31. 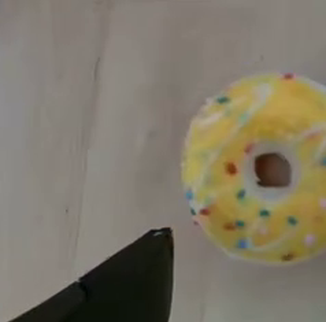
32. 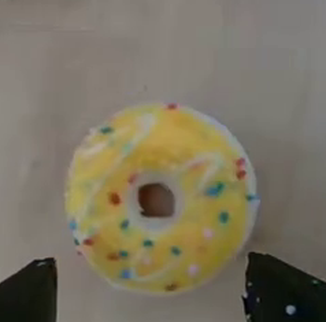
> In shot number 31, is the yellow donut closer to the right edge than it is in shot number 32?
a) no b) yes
b
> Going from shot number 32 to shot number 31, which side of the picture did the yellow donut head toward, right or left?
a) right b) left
a
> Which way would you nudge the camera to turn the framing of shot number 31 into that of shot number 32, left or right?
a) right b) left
a
